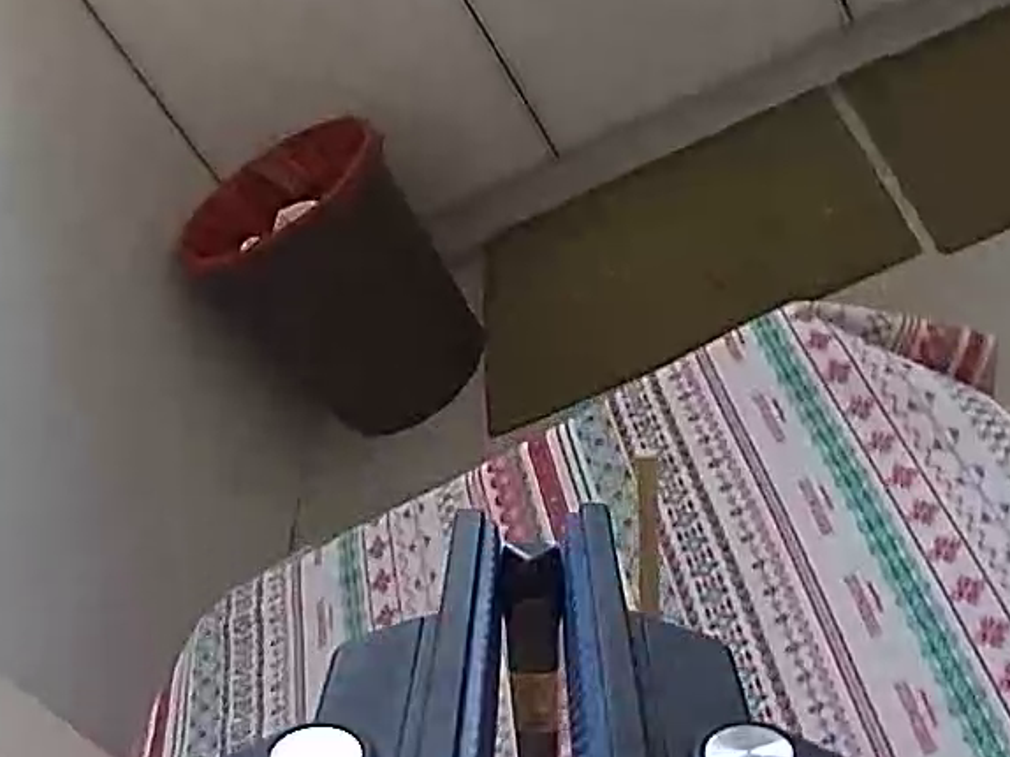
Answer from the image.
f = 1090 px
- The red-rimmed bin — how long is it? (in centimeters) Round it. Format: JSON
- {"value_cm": 37}
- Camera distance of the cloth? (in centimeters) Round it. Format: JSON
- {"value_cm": 46}
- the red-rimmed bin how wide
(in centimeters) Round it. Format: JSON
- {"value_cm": 23}
